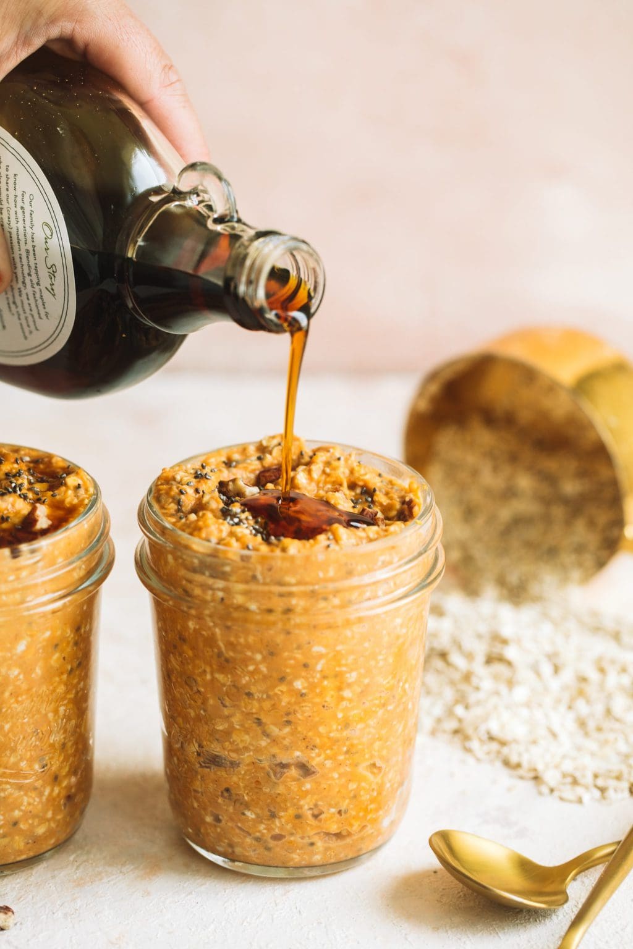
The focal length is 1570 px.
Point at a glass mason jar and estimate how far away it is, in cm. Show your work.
Position in the image: (288, 688)
Opposite edges: (273, 874), (345, 449)
Size in the image = √((345 - 273)² + (874 - 449)²) = 431 px
Real size ≈ 11.0 cm
Depth = focal length · real size / size in the image = 1570 · 11.0 / 431 = 40.1 cm
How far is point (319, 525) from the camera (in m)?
0.396
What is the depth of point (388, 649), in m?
0.403
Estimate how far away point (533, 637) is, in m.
0.545
